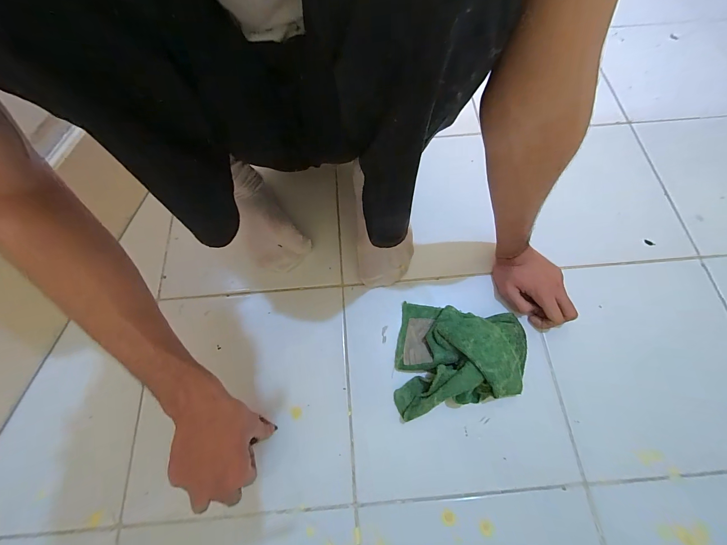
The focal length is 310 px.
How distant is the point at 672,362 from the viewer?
1.674 ft

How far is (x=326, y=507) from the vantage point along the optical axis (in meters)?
0.39

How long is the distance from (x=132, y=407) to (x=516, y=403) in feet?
1.79

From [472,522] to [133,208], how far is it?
0.70 meters

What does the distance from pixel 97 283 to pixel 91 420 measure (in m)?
0.29

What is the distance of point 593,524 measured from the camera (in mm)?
378

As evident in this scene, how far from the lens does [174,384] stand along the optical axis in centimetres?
30.2

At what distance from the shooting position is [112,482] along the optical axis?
410 millimetres

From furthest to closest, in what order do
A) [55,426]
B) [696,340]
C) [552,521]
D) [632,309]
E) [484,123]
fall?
1. [632,309]
2. [696,340]
3. [55,426]
4. [552,521]
5. [484,123]

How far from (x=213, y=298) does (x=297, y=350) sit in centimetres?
16.0

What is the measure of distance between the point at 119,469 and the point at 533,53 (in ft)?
2.12

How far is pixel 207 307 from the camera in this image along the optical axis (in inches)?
19.31

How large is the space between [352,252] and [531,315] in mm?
298

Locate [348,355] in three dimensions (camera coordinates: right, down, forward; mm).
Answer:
(-22, 125, 468)

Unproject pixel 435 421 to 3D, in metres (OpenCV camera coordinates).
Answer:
(0.101, 0.209, 0.433)

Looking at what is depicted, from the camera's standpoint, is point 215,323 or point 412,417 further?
point 215,323

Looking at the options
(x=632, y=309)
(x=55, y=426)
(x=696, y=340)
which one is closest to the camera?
(x=55, y=426)

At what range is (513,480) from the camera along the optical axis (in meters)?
0.40

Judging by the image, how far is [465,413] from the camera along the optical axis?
1.426 ft

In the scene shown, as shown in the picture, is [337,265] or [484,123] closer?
[484,123]

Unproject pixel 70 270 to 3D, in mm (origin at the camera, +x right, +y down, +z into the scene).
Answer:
(-254, -2, 269)

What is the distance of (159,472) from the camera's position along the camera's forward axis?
41.5cm

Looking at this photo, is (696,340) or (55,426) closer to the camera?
(55,426)
